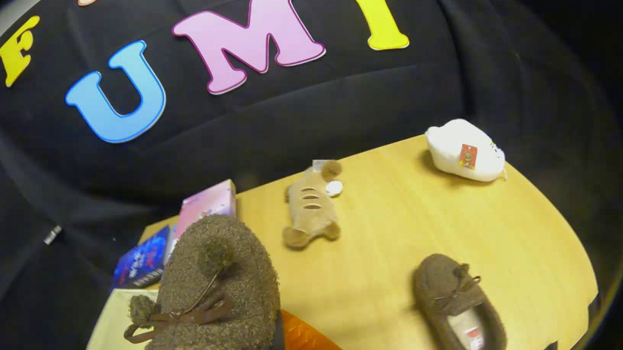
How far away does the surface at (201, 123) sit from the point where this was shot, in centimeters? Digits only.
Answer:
68
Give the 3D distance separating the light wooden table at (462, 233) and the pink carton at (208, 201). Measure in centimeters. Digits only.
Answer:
58
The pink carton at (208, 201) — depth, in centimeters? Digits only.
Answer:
59
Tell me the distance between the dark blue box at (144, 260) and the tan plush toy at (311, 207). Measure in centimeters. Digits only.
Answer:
48
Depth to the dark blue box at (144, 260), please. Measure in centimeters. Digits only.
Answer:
53
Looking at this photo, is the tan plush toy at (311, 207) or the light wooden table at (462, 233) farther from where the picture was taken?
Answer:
tan plush toy
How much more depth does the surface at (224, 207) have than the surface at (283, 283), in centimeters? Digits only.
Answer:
12
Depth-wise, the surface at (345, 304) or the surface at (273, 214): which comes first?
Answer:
surface at (345, 304)
